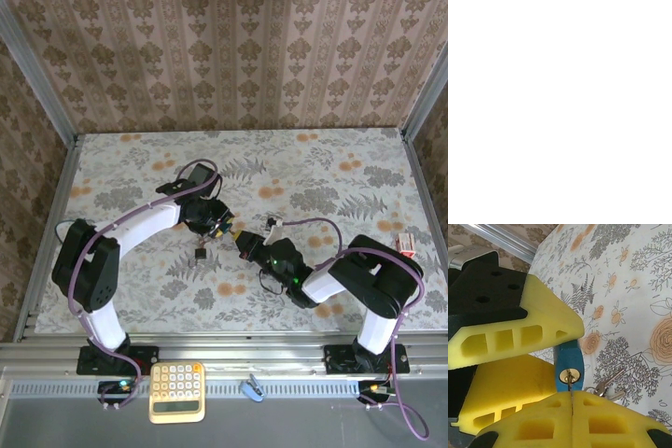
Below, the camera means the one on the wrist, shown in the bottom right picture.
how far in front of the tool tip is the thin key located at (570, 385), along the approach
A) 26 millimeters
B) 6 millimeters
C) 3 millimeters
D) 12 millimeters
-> A
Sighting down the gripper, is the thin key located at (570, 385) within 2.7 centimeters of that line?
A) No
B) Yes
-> B
